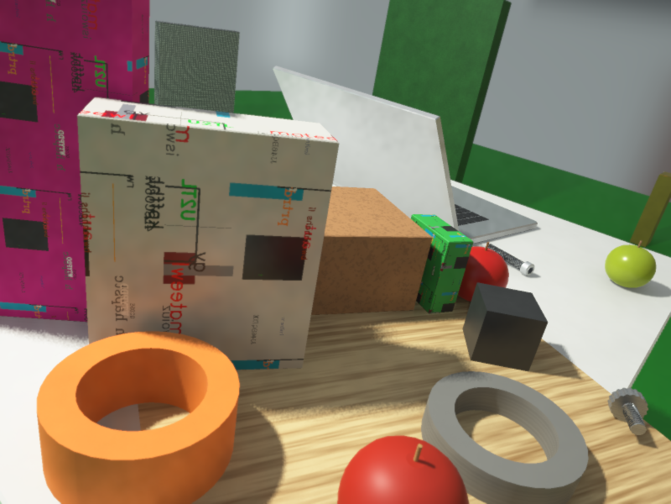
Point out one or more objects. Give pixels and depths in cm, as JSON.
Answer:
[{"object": "laptop", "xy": [394, 155], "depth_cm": 70.1}, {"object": "bolt", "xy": [629, 408], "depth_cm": 41.8}, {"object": "box", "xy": [204, 226], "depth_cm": 34.9}]

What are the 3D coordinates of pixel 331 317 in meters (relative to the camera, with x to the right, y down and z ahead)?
(-0.004, 0.066, 0.506)

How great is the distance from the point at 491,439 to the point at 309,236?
20.8cm

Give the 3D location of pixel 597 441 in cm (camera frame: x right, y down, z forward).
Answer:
(21.0, 15.2, 40.3)

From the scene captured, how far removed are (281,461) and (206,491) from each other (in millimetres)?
52

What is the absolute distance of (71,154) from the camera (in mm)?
373

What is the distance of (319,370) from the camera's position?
0.427 meters

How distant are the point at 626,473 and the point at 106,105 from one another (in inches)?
17.88

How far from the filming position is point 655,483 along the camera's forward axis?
371 millimetres

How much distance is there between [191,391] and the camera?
0.351 m

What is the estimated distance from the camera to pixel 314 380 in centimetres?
41.4

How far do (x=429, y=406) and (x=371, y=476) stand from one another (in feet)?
0.399

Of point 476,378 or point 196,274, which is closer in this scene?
point 196,274

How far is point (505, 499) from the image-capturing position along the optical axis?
324 millimetres

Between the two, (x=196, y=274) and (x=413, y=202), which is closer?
(x=196, y=274)

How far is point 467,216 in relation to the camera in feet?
2.745

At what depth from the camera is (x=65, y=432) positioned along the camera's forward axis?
269 millimetres

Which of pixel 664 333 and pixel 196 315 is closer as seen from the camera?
pixel 196 315
